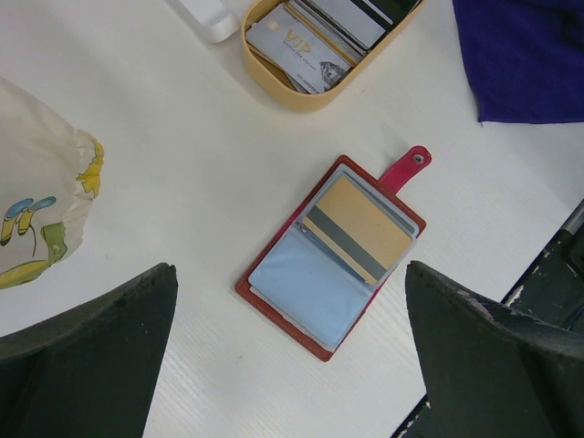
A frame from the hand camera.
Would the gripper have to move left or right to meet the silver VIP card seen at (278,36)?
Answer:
left
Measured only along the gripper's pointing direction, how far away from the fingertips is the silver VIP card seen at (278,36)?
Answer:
approx. 0.265 metres
